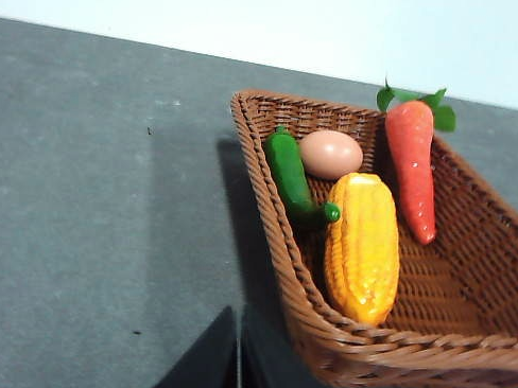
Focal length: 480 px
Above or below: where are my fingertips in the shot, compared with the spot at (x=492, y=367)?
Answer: above
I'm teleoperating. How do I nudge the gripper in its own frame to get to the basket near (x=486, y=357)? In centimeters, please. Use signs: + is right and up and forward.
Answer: [11.1, -7.2, 7.7]
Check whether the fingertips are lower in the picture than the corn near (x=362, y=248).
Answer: yes
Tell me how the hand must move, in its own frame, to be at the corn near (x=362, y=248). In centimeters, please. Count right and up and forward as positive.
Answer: [7.2, -5.4, 15.2]
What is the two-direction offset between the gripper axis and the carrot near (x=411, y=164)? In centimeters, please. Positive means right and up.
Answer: [14.6, -4.3]
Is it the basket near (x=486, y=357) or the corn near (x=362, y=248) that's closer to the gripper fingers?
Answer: basket
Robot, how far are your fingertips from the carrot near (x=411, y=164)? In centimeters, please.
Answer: 32.9
